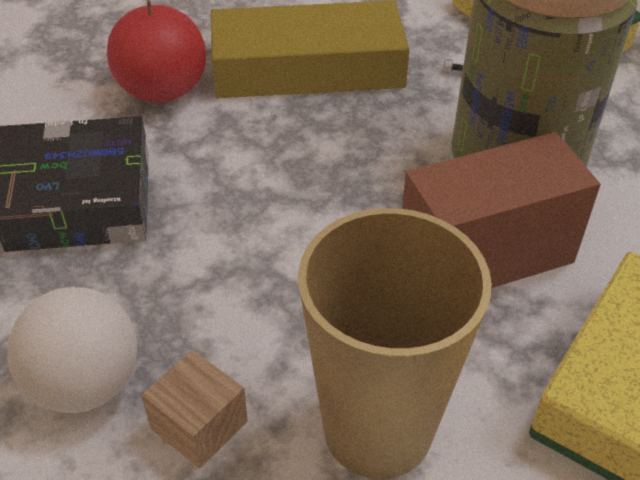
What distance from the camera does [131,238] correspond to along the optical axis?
477 mm

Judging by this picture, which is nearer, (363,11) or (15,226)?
(15,226)

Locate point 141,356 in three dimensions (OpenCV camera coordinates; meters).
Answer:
(-0.088, 0.057, 0.428)

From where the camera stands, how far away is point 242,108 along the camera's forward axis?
1.837 feet

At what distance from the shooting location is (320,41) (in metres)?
0.557

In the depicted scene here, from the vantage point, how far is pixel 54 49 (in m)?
0.603

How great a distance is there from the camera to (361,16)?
0.576 metres

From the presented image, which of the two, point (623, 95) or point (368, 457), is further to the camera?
point (623, 95)

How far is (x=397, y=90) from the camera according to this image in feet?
1.882

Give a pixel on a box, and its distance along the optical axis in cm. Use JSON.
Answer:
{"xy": [308, 49], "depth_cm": 55.1}

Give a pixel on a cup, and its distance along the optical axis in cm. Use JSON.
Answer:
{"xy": [389, 305], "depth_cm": 37.8}

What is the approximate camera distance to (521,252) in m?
0.446

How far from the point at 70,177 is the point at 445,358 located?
0.255 meters

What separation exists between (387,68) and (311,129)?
66mm

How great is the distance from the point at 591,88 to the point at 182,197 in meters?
0.232

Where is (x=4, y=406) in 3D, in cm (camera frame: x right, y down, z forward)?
(-14.8, 7.8, 40.9)

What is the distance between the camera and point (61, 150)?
48.7cm

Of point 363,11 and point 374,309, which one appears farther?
point 363,11

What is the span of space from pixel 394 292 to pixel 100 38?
1.131 ft
